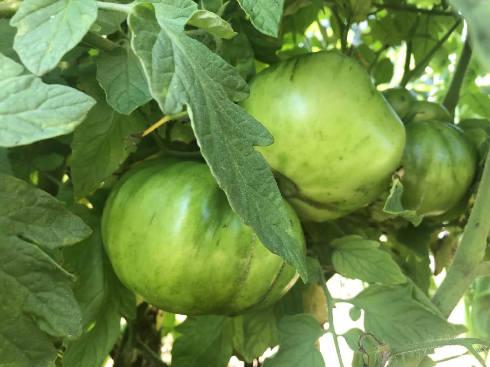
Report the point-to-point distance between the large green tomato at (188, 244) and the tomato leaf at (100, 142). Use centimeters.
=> 8.0
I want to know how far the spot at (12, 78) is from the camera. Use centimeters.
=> 25.0
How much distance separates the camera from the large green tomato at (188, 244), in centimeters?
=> 33.1
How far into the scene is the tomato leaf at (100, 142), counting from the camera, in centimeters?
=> 36.0
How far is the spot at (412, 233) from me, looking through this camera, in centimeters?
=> 45.6
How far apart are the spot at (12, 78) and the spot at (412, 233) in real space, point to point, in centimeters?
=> 30.2
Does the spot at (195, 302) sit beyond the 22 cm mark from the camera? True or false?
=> true
